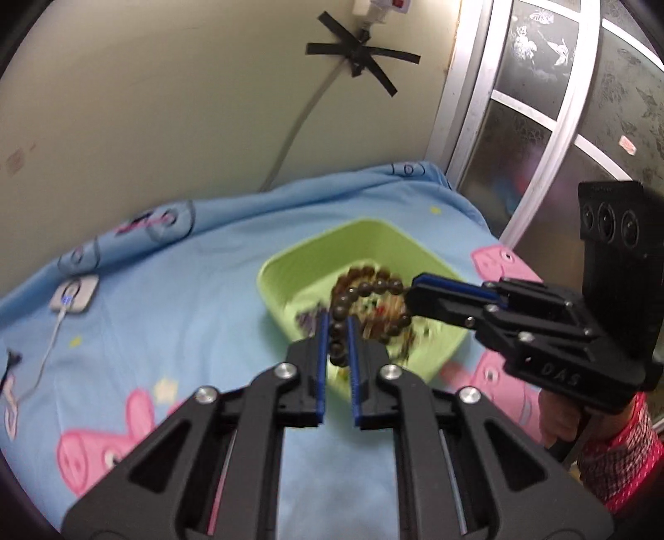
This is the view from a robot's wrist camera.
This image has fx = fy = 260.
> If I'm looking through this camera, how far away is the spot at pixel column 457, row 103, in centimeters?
42.4 cm
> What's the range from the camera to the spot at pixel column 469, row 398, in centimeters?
6.3 cm
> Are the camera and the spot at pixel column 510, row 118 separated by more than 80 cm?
no
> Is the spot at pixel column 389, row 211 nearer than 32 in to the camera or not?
yes
